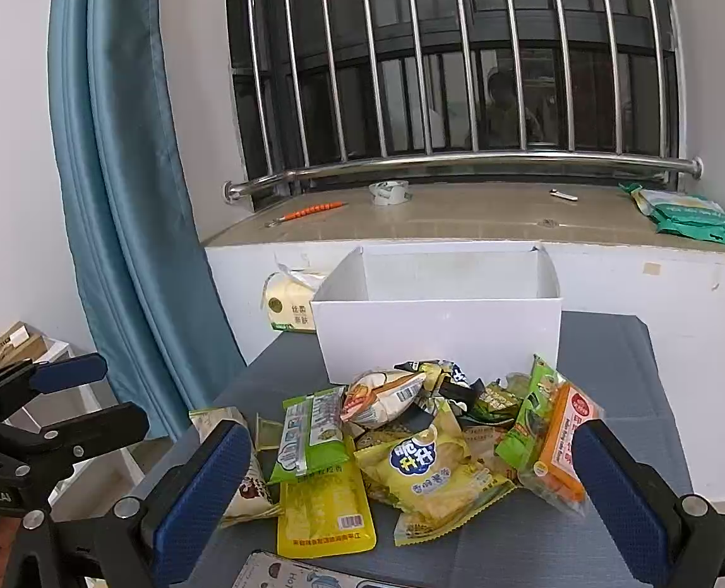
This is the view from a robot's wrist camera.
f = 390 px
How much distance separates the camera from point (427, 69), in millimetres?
roughly 939 millimetres
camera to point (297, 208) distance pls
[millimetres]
roughly 1032 millimetres
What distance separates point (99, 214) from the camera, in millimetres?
roughly 650 millimetres
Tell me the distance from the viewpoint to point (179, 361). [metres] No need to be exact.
roughly 0.78 metres
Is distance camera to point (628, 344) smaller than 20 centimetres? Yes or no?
no
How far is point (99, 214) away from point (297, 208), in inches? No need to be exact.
roughly 21 inches
